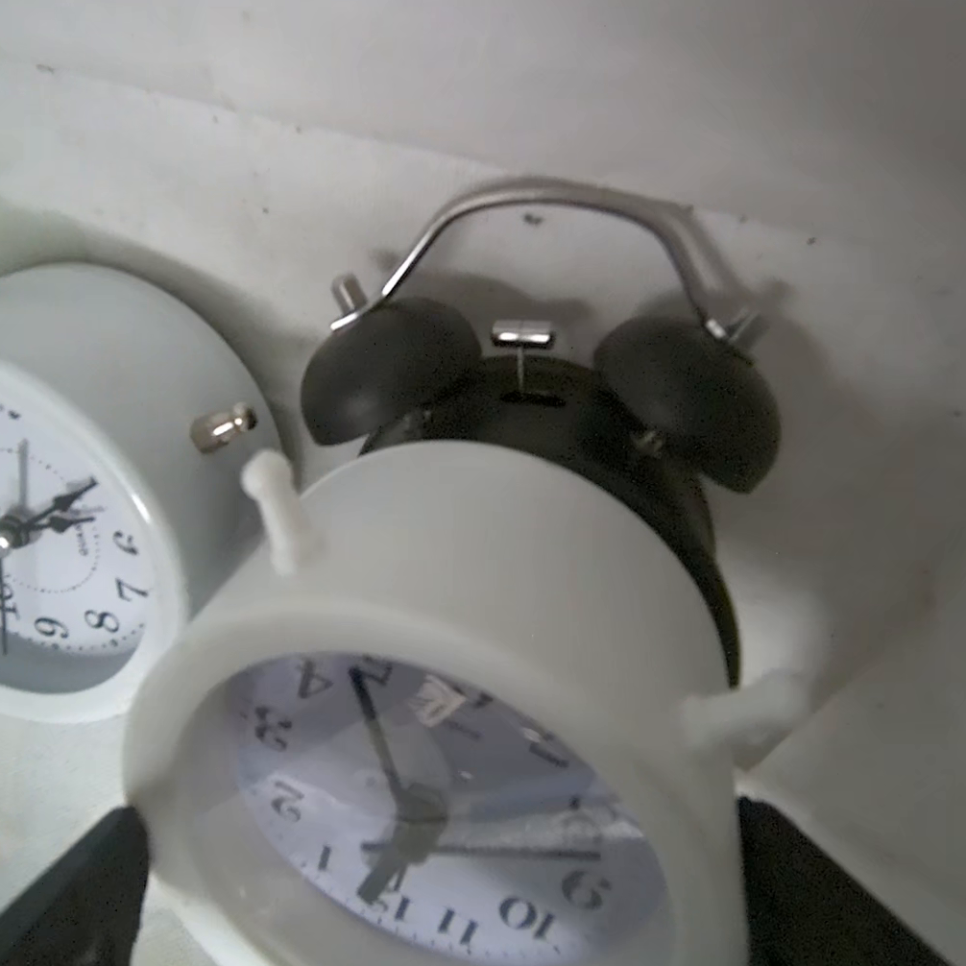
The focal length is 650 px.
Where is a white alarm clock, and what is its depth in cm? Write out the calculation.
Position in the image: (27, 433)
Edges: (13, 714), (19, 271)
Size in the image = sqrt((19 - 13)**2 + (714 - 271)**2) = 443 px
Physical size ~ 8.9 cm
Distance = focal length * physical size / size in the image = 650 * 8.9 / 443 = 13.1 cm
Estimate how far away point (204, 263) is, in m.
0.137
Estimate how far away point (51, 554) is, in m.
0.139
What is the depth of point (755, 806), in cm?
9.0
